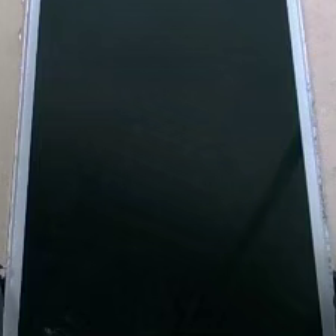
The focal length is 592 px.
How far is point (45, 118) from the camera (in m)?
0.107
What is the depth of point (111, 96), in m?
0.108
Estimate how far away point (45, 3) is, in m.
0.116
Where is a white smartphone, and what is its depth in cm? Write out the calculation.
Pixel: (168, 166)
Edges: (14, 176), (318, 176)
Size in the image = 318 - 14 = 304 px
Real size ≈ 5.4 cm
Distance from the camera = focal length · real size / size in the image = 592 · 5.4 / 304 = 10.5 cm
